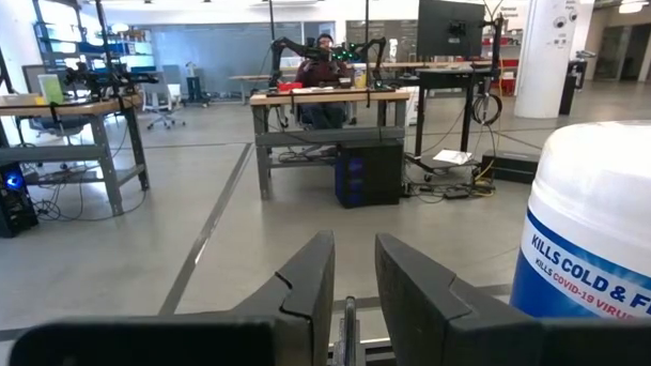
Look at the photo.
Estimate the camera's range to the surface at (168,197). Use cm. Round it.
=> 301 cm
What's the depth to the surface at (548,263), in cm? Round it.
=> 14 cm
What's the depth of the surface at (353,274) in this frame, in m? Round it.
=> 1.85 m
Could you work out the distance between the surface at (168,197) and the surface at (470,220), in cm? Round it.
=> 245 cm
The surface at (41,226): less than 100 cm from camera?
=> no
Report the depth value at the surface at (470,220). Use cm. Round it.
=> 227 cm
